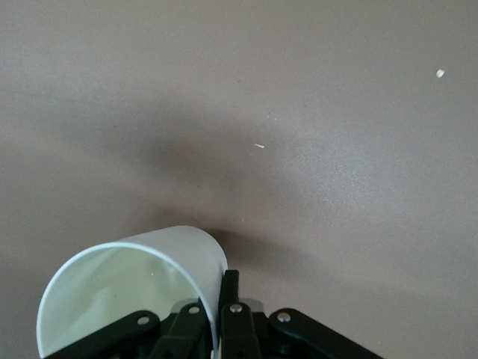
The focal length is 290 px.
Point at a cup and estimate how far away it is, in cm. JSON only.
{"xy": [151, 271], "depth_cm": 19.9}
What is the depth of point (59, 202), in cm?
20.9
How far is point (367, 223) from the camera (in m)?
0.198
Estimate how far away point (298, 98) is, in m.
0.195
